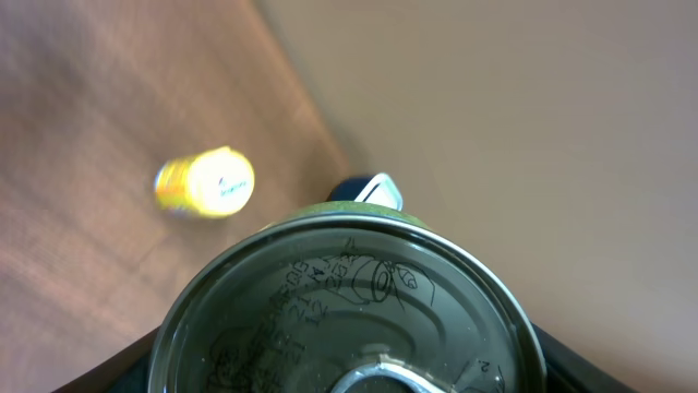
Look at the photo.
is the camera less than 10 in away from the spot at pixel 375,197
no
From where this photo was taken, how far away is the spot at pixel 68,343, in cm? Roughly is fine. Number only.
29
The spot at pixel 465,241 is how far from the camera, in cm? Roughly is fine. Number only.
64
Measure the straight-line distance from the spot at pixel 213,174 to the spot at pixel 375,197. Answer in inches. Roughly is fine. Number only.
11
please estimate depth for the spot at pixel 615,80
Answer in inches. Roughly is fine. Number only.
14
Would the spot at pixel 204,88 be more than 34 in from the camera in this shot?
no
